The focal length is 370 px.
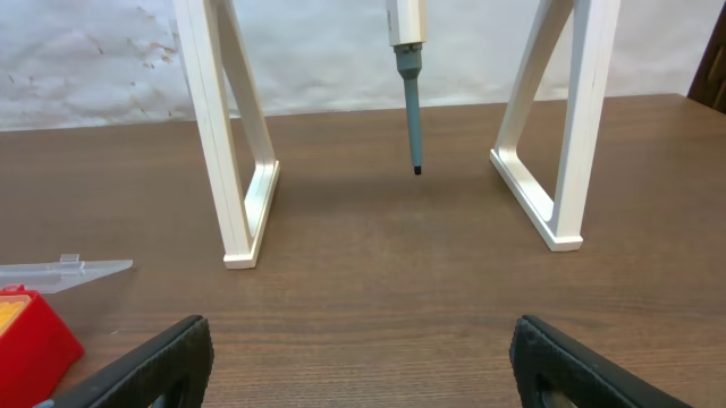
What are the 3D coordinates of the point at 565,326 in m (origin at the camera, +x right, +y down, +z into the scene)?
(0.145, 0.086, 0.262)

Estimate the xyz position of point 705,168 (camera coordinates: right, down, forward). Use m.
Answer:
(0.391, -0.043, 0.419)

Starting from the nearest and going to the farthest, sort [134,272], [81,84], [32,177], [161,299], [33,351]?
1. [33,351]
2. [161,299]
3. [134,272]
4. [32,177]
5. [81,84]

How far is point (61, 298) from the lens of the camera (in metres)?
0.304

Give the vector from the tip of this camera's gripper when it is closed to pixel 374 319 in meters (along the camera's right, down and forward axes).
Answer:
(0.010, 0.053, 0.176)

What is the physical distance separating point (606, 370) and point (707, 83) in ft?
2.633

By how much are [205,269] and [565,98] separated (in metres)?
0.603

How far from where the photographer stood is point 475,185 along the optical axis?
41.4 cm

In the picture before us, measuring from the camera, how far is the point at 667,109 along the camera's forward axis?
1.813 ft

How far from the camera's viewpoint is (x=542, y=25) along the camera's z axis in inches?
12.18

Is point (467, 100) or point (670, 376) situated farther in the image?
point (467, 100)

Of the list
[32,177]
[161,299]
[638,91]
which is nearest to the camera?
[161,299]

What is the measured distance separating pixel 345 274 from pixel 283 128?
31.4 centimetres

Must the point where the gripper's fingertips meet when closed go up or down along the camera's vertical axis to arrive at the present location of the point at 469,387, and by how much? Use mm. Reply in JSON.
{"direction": "down", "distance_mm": 83}

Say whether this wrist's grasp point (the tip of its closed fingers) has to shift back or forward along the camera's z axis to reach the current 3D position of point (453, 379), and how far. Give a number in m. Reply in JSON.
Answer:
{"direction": "forward", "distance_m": 0.136}

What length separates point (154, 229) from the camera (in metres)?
0.373

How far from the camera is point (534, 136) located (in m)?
0.501

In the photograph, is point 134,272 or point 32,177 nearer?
point 134,272

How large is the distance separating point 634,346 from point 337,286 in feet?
0.698

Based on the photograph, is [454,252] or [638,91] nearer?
[454,252]

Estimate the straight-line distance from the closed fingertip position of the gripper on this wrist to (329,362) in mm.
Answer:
168

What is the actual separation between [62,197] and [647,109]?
800 mm

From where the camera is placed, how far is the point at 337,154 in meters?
0.483

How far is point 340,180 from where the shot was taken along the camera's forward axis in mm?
432

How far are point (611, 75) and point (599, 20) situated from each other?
0.430 m

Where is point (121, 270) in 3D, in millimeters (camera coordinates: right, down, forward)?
(-212, 57, 328)

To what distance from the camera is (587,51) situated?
10.15 inches
